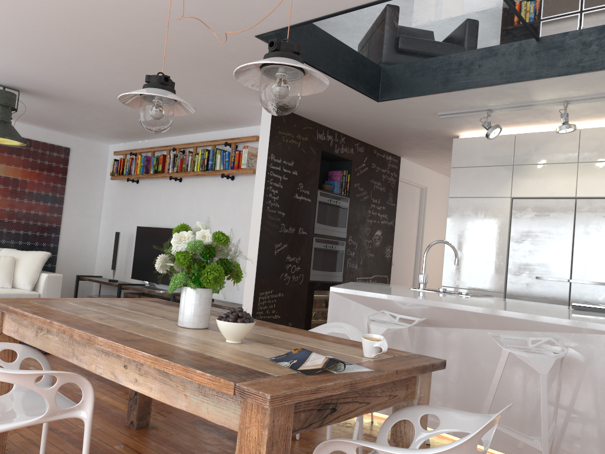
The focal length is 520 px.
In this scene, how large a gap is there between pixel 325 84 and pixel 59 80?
12.6 ft

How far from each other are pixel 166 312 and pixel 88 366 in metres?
0.70

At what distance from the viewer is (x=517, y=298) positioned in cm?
488

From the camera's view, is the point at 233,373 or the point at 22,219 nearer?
the point at 233,373

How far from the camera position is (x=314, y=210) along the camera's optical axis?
5594 millimetres

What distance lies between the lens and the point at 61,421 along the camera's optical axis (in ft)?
9.86

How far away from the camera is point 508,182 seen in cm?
503

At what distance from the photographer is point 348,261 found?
610 cm

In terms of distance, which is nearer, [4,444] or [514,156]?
[4,444]

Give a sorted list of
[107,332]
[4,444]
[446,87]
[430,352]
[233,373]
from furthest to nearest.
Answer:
[446,87]
[430,352]
[4,444]
[107,332]
[233,373]

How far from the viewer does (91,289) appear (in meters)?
7.93

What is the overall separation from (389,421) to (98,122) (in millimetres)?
5815

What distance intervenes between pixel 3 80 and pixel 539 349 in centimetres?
522

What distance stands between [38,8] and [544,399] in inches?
148

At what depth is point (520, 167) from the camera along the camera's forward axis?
497cm

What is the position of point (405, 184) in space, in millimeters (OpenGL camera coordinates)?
(1423, 583, -7233)

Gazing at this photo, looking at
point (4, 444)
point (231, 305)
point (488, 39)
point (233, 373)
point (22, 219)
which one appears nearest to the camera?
point (233, 373)

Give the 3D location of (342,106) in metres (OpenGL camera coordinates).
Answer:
(0.37, 1.13, -4.91)

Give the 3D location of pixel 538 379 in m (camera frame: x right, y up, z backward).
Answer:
(1.32, -0.85, -2.93)

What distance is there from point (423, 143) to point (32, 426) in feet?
15.6

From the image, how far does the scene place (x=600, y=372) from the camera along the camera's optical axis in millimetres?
2719

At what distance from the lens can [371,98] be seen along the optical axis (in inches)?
180

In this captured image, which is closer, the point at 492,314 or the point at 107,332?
the point at 107,332
